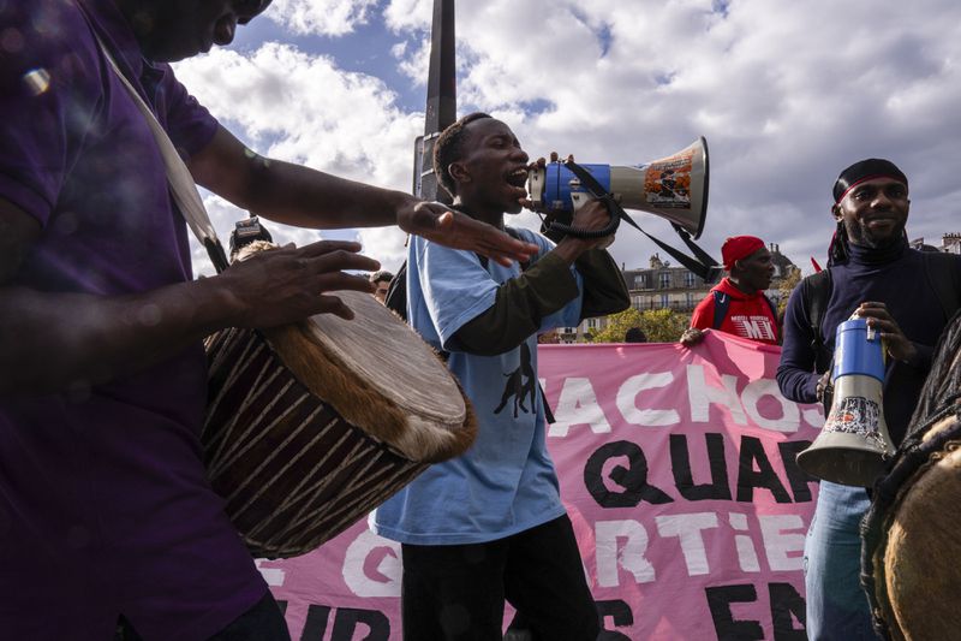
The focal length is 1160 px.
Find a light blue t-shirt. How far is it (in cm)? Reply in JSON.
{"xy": [500, 408], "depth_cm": 227.7}
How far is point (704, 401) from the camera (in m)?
3.79
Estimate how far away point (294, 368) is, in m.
1.51
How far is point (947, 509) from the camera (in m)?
1.29
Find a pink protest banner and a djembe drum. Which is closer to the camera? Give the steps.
Pink protest banner: at (633, 500), depth ≈ 347.7 cm
Djembe drum: at (324, 421), depth ≈ 152.9 cm
Comparison: 152.9 < 347.7
Answer: djembe drum
